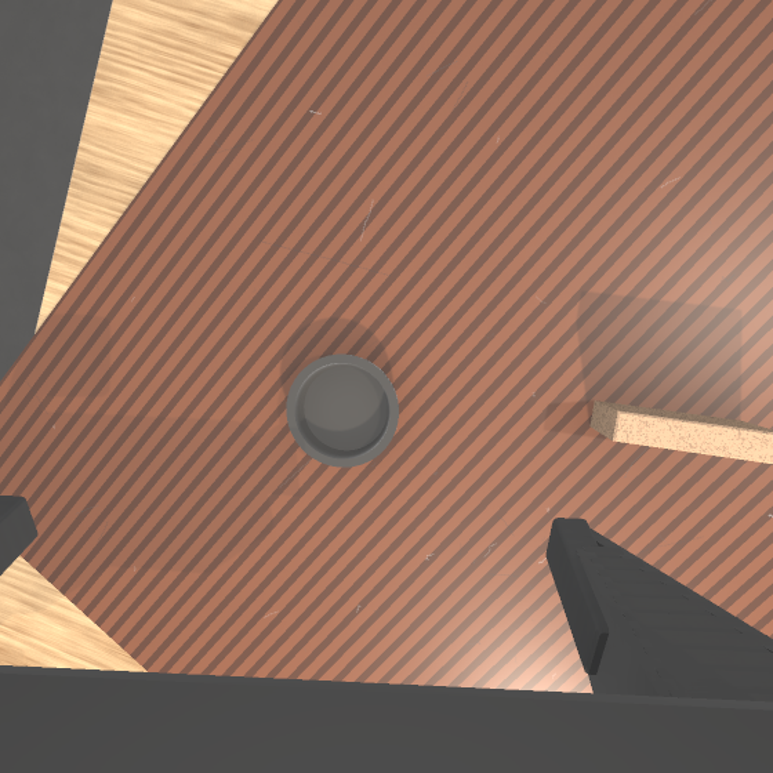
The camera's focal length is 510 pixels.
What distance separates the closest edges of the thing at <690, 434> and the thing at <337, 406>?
0.09m

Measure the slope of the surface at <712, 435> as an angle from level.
0°

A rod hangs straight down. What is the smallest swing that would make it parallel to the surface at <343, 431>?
90°

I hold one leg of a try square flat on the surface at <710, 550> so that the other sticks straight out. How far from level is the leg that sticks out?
90°

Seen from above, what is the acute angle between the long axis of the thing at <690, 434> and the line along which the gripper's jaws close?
5°

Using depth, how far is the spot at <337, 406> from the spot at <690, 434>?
0.15m

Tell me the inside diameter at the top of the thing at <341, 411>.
0.05m

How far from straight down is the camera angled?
9°

